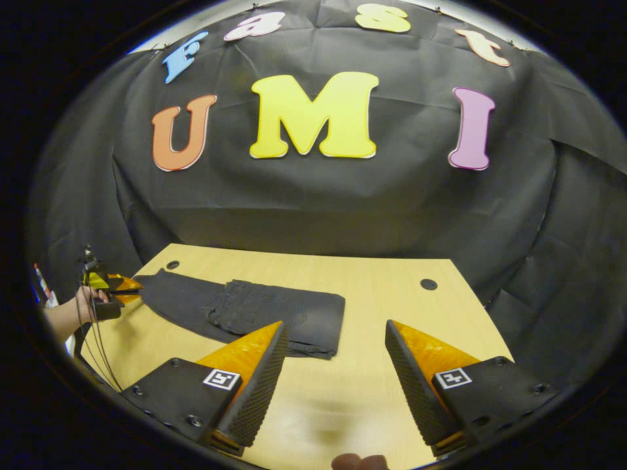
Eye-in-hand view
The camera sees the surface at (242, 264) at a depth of 67 centimeters.
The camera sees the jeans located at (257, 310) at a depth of 43 centimeters.
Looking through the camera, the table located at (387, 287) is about 54 centimeters away.
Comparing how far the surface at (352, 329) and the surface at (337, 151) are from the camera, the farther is the surface at (337, 151).
